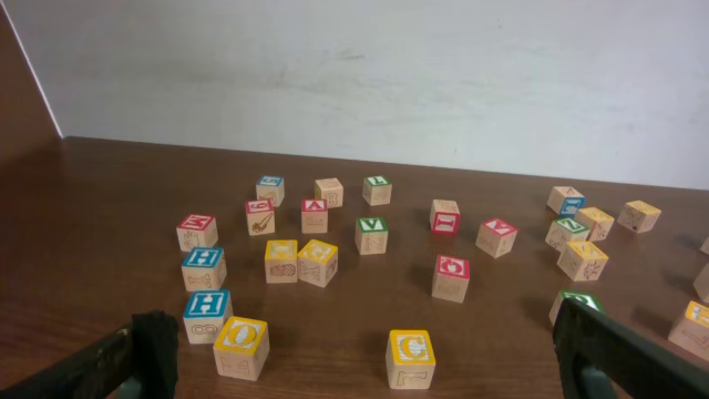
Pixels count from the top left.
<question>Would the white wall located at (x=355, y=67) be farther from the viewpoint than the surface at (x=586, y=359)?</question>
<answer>yep</answer>
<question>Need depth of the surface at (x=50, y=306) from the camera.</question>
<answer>30.8 centimetres</answer>
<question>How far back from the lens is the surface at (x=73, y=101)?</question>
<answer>61.5 centimetres</answer>
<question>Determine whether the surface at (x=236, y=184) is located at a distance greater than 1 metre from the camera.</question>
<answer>nope</answer>
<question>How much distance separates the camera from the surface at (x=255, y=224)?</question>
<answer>41.2 centimetres</answer>
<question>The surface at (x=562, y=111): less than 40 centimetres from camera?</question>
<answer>nope</answer>
